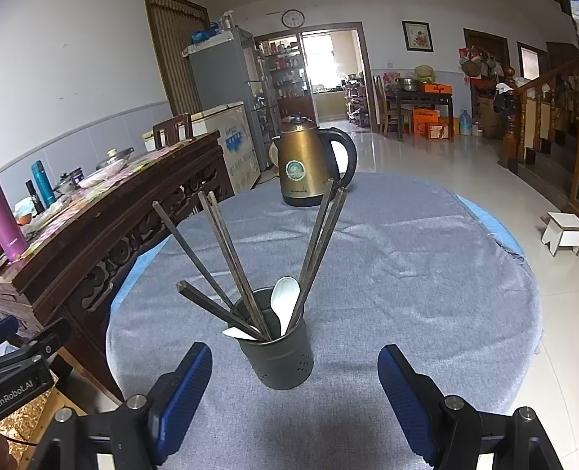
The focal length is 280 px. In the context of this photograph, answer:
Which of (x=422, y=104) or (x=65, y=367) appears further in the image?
(x=422, y=104)

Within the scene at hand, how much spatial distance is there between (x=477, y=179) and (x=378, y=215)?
2.29 meters

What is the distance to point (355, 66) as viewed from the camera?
13.394 feet

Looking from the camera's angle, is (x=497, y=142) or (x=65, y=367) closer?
(x=65, y=367)

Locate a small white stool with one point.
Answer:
[564,232]

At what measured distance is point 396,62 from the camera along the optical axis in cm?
367.4

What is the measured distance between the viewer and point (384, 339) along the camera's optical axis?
1.064ft

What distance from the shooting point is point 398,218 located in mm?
578

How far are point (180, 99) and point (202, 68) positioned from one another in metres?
0.51

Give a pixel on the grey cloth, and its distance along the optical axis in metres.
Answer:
(400, 270), 0.432 metres

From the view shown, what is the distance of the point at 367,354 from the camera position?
30.9 cm

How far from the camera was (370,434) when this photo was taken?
0.22 m

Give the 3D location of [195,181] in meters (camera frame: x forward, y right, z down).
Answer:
(0.943, -0.335, -0.199)

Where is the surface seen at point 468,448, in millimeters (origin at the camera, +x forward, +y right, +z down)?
(47, 51, 58)

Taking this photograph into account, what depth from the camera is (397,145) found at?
340.7cm

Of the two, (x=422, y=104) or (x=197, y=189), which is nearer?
(x=197, y=189)

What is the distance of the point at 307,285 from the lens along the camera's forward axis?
227mm

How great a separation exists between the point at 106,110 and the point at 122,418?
2.18 metres

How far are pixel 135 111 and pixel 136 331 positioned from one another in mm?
2111

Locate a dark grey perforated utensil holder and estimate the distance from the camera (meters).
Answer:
[281, 358], 0.253 meters
